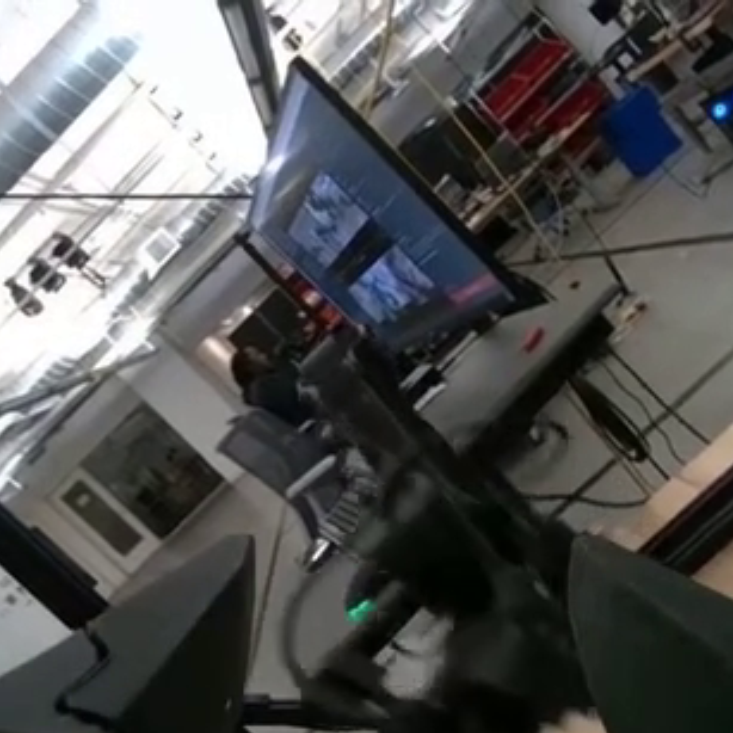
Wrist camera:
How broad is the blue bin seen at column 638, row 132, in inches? 15.1 inches.
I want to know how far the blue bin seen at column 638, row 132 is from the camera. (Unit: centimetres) 503.2 centimetres.
